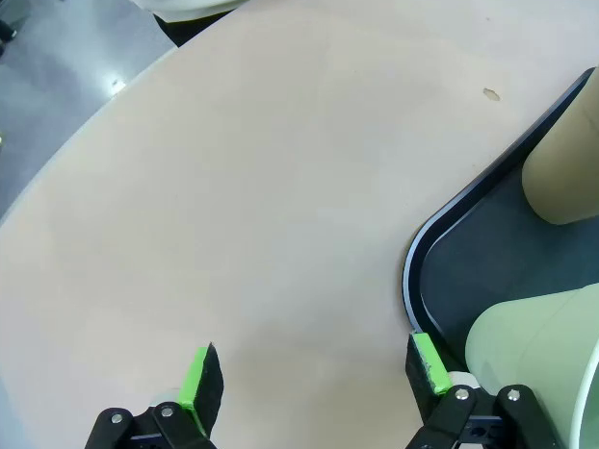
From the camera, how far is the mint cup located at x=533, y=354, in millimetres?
109
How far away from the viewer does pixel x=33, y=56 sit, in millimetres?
1774
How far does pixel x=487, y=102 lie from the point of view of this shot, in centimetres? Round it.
26
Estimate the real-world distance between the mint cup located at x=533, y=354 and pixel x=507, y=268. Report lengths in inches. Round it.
5
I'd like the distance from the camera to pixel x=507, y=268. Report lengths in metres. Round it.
0.22
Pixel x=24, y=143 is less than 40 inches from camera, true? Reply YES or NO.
NO
